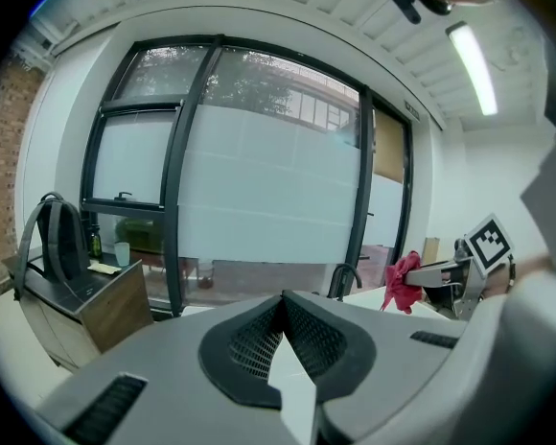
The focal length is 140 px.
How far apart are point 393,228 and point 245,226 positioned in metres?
1.645

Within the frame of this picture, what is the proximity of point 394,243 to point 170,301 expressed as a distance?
2368 mm

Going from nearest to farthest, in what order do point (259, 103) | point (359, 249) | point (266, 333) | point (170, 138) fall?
point (266, 333) → point (170, 138) → point (259, 103) → point (359, 249)

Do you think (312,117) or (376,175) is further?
(376,175)

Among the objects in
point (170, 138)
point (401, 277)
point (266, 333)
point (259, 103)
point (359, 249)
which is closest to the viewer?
point (266, 333)

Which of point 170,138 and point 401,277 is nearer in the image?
point 401,277

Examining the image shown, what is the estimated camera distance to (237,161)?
93.7 centimetres

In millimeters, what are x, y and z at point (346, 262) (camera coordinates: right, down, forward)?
(653, 379, 1272)

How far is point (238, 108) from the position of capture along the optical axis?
88.4cm

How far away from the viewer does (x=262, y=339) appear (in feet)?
0.256

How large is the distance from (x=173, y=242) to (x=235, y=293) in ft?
2.005

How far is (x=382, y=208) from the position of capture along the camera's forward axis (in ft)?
4.396

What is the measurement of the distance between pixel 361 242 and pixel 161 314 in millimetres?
1883

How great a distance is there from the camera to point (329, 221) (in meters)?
1.179

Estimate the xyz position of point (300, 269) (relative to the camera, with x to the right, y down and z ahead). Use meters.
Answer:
(0.190, 0.403, 1.180)

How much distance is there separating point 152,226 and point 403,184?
8.333 ft

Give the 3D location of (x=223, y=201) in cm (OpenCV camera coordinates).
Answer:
(-36.7, -14.1, 94.7)

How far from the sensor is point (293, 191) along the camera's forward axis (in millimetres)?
1067

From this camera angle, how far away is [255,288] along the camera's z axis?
1.102 metres

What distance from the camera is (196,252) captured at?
93.4cm

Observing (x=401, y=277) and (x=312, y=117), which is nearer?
(x=401, y=277)

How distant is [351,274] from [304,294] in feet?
4.813

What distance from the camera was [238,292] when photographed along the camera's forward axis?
3.511ft
